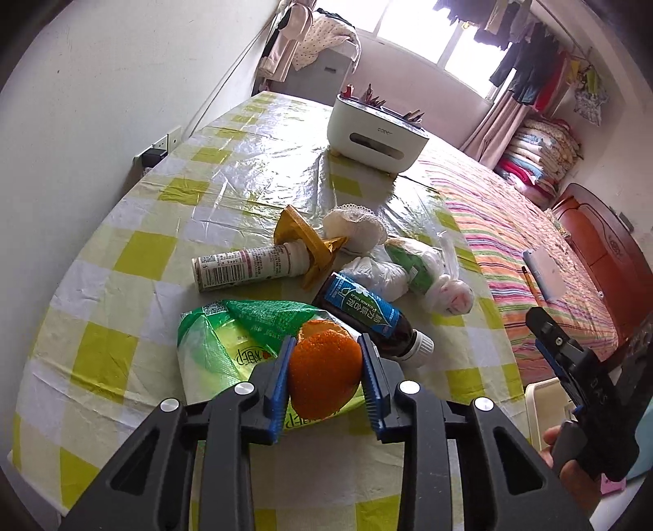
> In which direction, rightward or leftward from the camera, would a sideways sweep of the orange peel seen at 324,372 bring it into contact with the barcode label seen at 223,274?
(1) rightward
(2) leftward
2
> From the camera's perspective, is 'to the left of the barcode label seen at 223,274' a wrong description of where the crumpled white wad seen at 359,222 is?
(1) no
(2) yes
2
